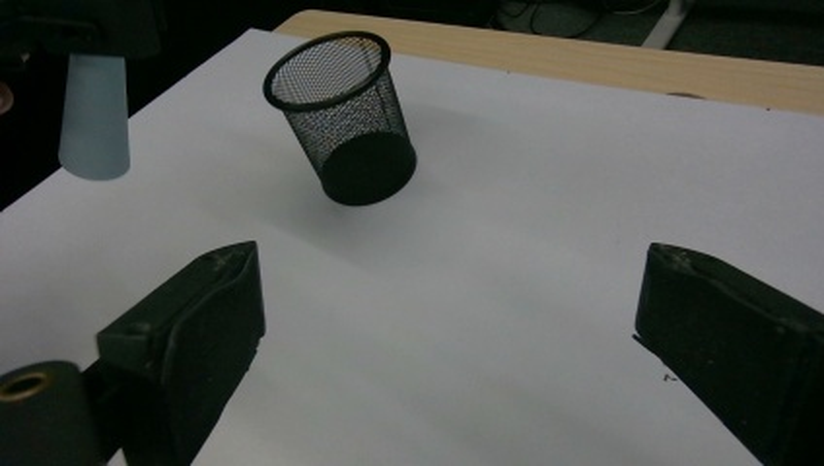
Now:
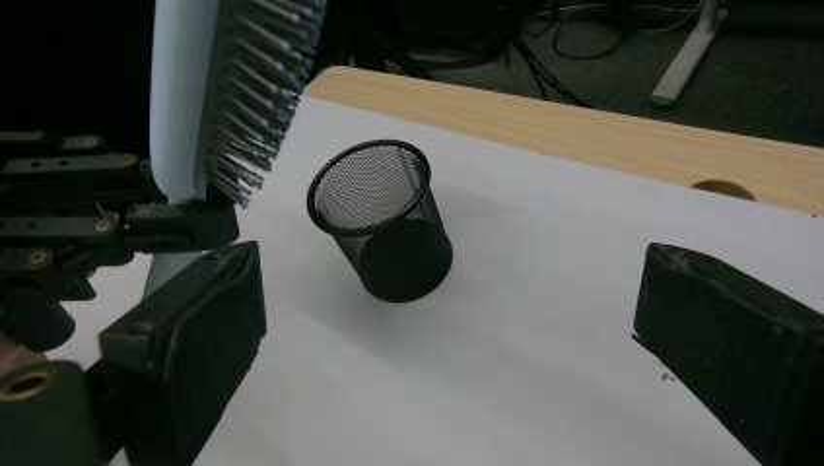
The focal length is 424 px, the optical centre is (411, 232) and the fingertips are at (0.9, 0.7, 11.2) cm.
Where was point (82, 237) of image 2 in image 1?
out of view
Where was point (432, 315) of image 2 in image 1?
[394, 220]
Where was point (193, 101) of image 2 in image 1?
out of view
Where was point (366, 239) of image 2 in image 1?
[323, 128]
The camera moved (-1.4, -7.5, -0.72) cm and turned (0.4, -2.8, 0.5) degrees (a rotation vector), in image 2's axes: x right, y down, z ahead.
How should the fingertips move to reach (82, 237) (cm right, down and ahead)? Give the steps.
Same point in image 1: out of view, so can't triangulate
Estimated depth ~ 16.0 cm
Right of the camera = (x - centre x) * depth / focal length = (82 - 411) * 16.0 / 424 = -12.4 cm
Down from the camera = (y - centre y) * depth / focal length = (237 - 232) * 16.0 / 424 = 0.2 cm
Offset = (right, down, depth) - fingertips = (-12.4, 0.2, 16.0) - (0.9, 0.7, 11.2) = (-13.3, -0.5, 4.8) cm
Is that point where the fingertips would close? no
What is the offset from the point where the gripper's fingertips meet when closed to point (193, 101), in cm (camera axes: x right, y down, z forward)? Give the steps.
Same point in image 1: out of view, so can't triangulate
Estimated depth ~ 12.4 cm
Right of the camera = (x - centre x) * depth / focal length = (193 - 411) * 12.4 / 424 = -6.4 cm
Down from the camera = (y - centre y) * depth / focal length = (101 - 232) * 12.4 / 424 = -3.8 cm
Offset = (right, down, depth) - fingertips = (-6.4, -3.8, 12.4) - (0.9, 0.7, 11.2) = (-7.3, -4.5, 1.2) cm
Is that point where the fingertips would close? no
